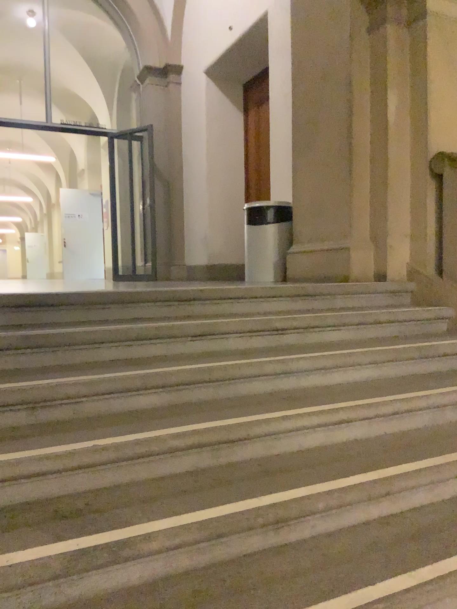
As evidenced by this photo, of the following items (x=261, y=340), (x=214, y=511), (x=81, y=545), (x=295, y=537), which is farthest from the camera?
(x=261, y=340)

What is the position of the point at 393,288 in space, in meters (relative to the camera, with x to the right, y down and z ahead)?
(1.10, -0.07, 3.36)

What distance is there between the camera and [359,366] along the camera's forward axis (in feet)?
8.09

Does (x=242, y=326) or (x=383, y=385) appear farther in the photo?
(x=242, y=326)

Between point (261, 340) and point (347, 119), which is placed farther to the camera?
point (347, 119)

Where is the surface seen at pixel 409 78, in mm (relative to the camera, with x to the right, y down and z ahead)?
(1207, -1456, 3348)

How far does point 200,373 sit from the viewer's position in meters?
2.21

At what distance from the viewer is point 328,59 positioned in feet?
12.2

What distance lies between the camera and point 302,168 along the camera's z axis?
157 inches

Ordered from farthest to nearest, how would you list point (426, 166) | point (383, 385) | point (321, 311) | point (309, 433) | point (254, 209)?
point (254, 209) > point (426, 166) > point (321, 311) > point (383, 385) > point (309, 433)

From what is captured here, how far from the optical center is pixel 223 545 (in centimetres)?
152

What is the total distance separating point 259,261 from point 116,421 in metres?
2.88

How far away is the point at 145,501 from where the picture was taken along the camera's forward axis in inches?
61.0

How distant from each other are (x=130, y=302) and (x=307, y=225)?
6.11ft

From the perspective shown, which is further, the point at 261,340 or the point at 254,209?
the point at 254,209

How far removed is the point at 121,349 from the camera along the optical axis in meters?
2.25

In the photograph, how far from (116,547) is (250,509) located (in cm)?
40

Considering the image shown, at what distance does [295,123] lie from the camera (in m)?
3.99

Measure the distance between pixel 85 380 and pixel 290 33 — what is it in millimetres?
3354

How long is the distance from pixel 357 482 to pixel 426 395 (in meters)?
0.83

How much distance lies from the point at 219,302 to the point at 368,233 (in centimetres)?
129

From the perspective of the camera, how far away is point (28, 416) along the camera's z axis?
181cm

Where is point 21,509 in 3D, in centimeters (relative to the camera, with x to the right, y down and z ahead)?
(-62, 64, 152)
